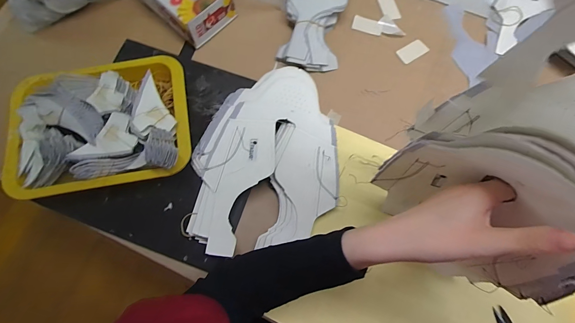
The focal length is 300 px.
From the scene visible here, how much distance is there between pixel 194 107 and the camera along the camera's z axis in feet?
1.587

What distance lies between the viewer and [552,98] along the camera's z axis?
23.1 centimetres

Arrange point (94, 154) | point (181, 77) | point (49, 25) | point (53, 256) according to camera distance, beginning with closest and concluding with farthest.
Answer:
1. point (94, 154)
2. point (181, 77)
3. point (49, 25)
4. point (53, 256)

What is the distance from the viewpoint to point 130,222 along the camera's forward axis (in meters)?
0.429

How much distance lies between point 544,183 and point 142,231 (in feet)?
1.485

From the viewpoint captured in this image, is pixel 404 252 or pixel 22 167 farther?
pixel 22 167

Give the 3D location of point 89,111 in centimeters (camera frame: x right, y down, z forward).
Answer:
(-26.8, -6.8, 40.4)

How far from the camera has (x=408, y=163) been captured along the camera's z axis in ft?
1.019

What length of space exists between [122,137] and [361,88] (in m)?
0.388

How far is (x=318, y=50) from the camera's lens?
0.515 m

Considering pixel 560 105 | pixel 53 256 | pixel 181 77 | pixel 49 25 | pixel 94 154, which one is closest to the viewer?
pixel 560 105

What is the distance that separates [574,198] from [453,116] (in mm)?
135

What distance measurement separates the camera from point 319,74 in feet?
1.720

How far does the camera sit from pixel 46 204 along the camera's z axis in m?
0.413

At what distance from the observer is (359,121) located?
1.665 feet

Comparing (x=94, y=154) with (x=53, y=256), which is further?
(x=53, y=256)

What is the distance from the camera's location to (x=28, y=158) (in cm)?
41.1

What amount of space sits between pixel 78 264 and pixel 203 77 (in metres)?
1.046

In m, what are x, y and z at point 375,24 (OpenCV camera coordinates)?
(0.164, -0.255, 0.553)

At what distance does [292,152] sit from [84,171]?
0.928 feet

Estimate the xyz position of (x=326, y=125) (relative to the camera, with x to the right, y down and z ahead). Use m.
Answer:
(0.062, -0.057, 0.477)

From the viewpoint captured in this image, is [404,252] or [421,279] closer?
[404,252]

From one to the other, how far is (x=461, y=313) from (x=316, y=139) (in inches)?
12.75
